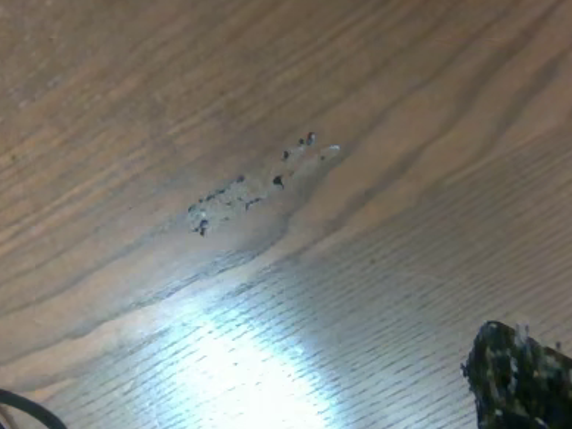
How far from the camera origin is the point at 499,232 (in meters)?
0.256

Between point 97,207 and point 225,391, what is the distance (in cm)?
11.9

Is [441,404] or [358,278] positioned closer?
[358,278]

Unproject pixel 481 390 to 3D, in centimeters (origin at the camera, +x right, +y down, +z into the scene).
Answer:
(3.7, 3.4, 9.8)

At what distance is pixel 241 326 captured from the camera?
0.248 m

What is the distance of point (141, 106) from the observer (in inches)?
8.52

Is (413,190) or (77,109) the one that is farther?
(413,190)

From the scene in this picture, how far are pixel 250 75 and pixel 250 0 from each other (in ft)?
0.108

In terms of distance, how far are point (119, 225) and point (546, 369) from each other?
0.190 m

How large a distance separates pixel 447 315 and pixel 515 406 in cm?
18.2

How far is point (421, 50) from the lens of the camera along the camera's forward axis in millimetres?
230

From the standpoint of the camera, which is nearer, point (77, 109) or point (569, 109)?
point (77, 109)

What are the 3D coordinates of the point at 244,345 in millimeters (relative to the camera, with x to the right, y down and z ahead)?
(-22, 69, 250)

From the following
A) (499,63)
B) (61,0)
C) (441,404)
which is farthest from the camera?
(441,404)

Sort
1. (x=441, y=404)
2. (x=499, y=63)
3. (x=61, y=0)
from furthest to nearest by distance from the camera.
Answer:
(x=441, y=404), (x=499, y=63), (x=61, y=0)

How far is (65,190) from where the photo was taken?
21.9 centimetres

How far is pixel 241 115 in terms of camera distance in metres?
0.224

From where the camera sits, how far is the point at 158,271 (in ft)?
0.770

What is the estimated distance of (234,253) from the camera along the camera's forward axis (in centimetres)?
23.9

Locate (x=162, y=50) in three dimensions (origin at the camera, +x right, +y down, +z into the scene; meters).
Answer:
(-0.057, -0.075, 0.212)

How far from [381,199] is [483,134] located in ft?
0.186

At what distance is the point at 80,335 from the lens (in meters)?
0.236

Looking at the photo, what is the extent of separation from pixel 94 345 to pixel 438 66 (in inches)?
8.63
